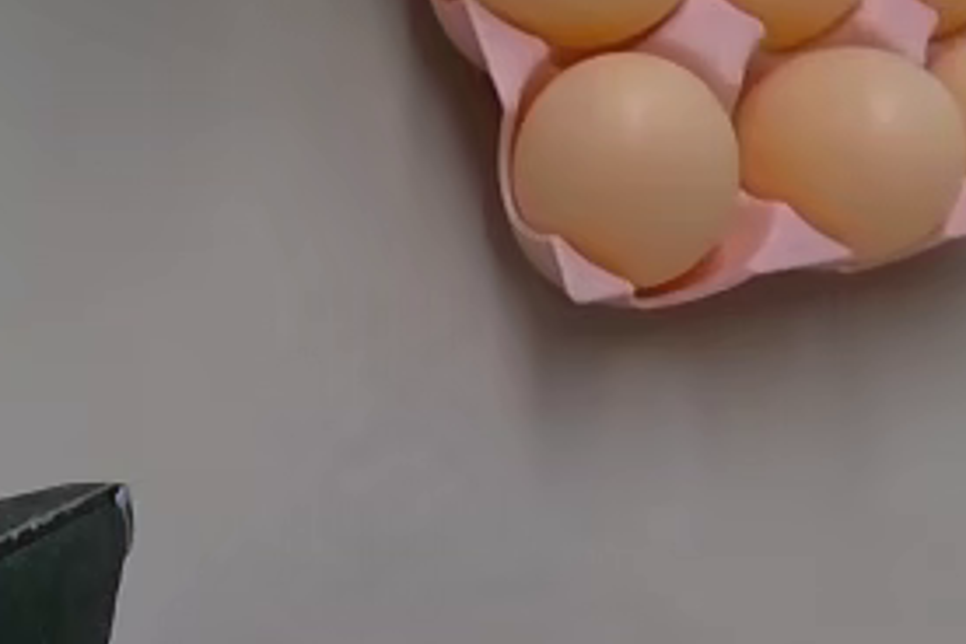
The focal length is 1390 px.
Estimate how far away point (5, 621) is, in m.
0.07
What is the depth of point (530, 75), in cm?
23.5
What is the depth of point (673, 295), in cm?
23.7
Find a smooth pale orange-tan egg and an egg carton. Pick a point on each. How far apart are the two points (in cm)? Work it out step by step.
Smooth pale orange-tan egg: at (848, 134), depth ~ 24.4 cm
Egg carton: at (708, 36), depth ~ 24.7 cm
Difference across the image ~ 3.0 cm
Depth difference = 24.7 - 24.4 = 0.3 cm
Straight-line distance = sqrt(difference across the image**2 + depth difference**2) = sqrt(3.0**2 + 0.3**2) = 3.0 cm
